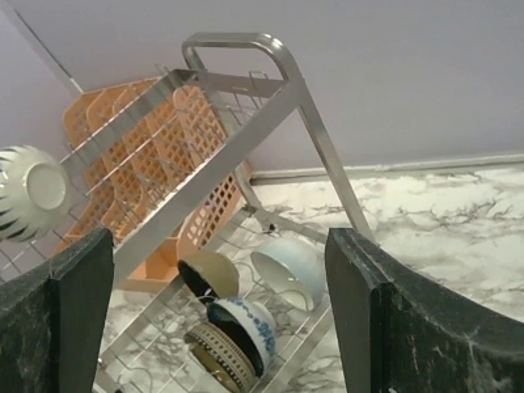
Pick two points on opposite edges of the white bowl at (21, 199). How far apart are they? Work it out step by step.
Physical size ≈ 10.4 cm
Edge pixels: (21, 147), (21, 240)
Size in the image = 240 − 147 = 93 px
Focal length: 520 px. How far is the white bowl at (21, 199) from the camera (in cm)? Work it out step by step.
Distance = focal length × physical size / size in the image = 520 × 10.4 / 93 = 58.2 cm
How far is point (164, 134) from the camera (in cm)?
102.1
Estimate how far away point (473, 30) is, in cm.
72.9
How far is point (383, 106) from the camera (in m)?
0.877
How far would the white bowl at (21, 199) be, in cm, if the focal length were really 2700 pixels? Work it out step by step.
Distance = focal length × physical size / size in the image = 2700 × 10.4 / 93 = 301.9 cm
